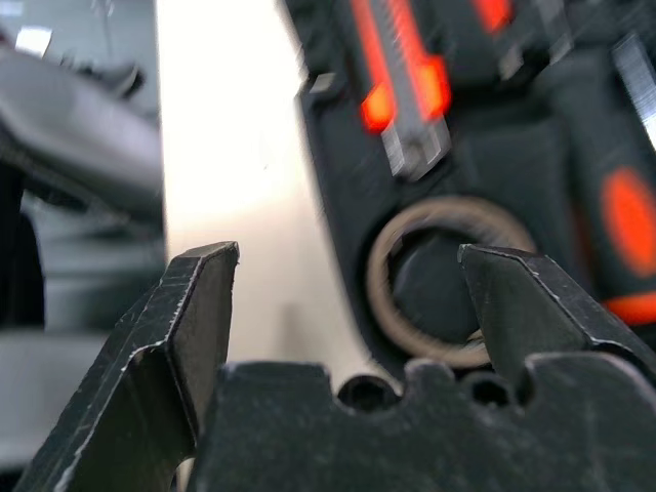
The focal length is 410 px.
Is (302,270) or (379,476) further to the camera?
(302,270)

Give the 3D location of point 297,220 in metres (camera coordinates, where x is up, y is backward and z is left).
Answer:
(0.009, -0.151, 0.009)

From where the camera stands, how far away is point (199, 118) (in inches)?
6.60

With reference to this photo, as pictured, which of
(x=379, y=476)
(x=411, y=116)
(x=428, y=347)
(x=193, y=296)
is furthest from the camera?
(x=411, y=116)

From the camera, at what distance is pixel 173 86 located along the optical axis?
17.3 cm

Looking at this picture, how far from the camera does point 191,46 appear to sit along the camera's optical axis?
0.179 metres

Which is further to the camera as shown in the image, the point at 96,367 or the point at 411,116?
the point at 411,116

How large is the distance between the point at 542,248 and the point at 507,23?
0.089 meters

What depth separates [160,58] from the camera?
179 mm

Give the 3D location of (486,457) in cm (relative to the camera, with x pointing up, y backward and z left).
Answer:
(-2.3, -4.2, -1.7)

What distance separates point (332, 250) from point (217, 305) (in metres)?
0.047

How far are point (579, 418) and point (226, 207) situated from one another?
0.432 feet

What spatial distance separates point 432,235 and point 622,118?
8.2 cm

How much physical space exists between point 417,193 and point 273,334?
0.068 m

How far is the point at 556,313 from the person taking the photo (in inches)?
2.56

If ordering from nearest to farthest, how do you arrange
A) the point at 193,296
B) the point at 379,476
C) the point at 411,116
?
1. the point at 379,476
2. the point at 193,296
3. the point at 411,116

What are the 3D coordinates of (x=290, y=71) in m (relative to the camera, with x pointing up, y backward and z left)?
(0.074, -0.173, 0.014)

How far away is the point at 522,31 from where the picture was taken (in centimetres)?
15.0

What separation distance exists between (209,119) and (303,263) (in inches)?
2.93

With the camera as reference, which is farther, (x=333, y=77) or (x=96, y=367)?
(x=333, y=77)

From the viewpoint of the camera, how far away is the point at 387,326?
0.384ft

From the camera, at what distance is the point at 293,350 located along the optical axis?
13.5cm

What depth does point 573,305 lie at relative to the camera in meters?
0.065
